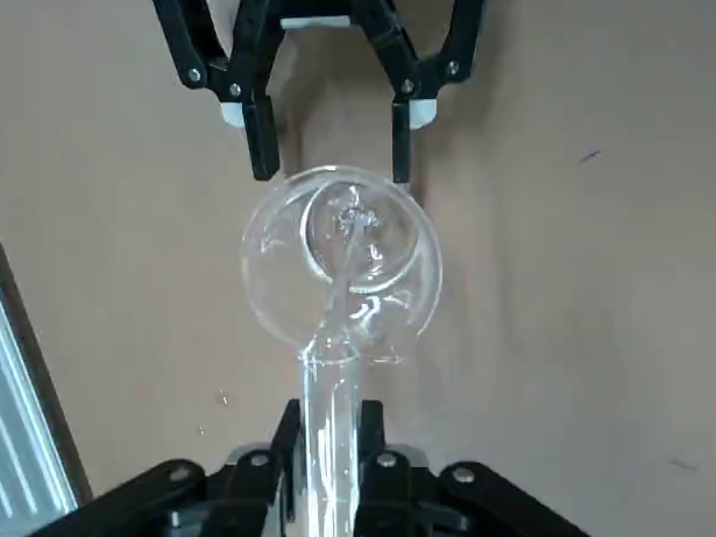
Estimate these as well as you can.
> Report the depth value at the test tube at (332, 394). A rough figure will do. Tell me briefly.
Maybe 15 cm.
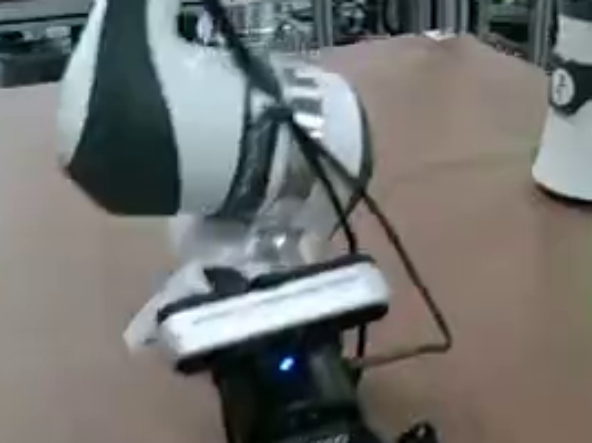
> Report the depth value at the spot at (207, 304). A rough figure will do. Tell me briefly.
Maybe 46 cm.
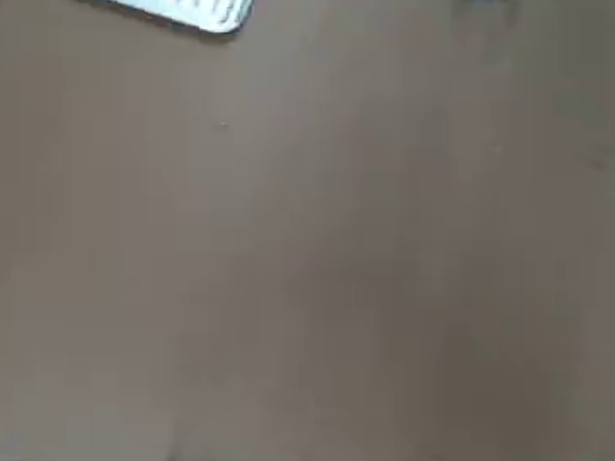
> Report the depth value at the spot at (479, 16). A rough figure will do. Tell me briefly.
Maybe 74 cm.
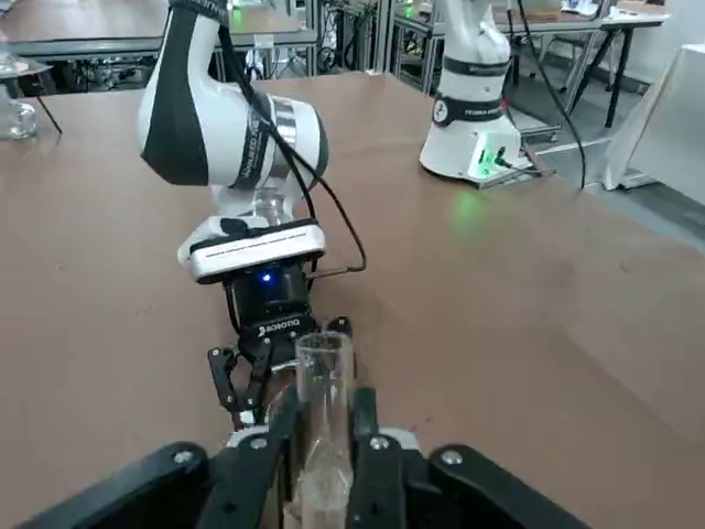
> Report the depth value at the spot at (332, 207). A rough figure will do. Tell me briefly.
Maybe 72 cm.
